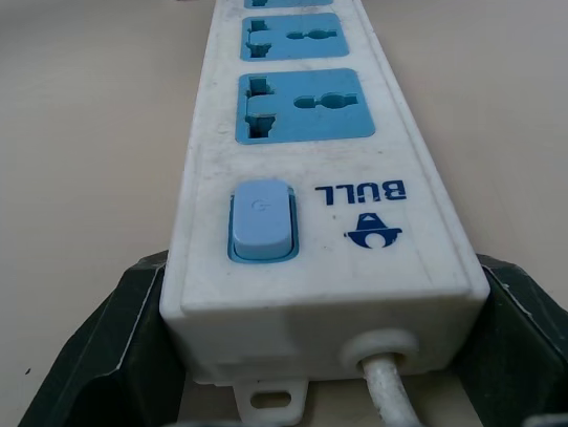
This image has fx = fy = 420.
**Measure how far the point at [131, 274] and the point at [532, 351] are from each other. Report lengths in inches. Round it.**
~3 in

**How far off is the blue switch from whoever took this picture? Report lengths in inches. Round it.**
~3 in

